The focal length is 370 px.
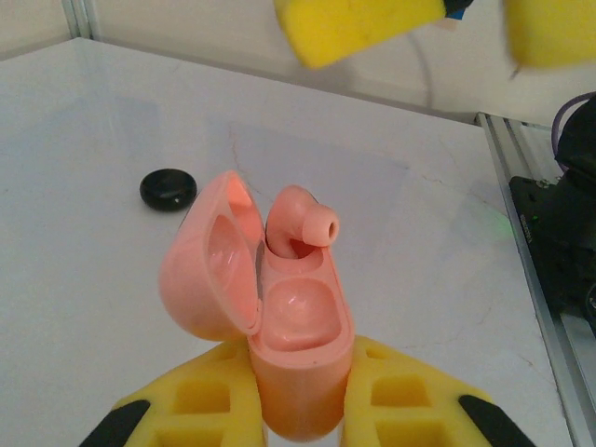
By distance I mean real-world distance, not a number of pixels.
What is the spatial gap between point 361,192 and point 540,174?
0.839 feet

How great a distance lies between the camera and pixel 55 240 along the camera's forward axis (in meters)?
0.283

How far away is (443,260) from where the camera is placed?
1.050 ft

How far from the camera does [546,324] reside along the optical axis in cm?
28.0

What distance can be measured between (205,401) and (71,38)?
2.648 feet

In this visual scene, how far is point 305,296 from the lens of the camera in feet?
0.281

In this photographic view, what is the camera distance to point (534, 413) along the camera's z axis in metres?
0.225

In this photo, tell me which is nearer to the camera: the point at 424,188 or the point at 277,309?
the point at 277,309

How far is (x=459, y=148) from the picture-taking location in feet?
1.602

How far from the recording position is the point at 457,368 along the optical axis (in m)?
0.242

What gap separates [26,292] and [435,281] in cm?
30.1

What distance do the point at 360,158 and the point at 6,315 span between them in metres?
0.357

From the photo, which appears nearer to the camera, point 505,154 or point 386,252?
point 386,252

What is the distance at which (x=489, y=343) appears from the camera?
260 millimetres

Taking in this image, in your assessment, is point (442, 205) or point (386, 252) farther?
point (442, 205)

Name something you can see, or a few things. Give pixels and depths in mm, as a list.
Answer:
- pink earbud (304, 221): 100 mm
- pink charging case (298, 345): 75 mm

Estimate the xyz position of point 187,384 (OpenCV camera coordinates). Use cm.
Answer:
(-2.1, 3.0, 6.9)

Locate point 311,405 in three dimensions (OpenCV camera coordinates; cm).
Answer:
(0.2, 3.5, 7.0)
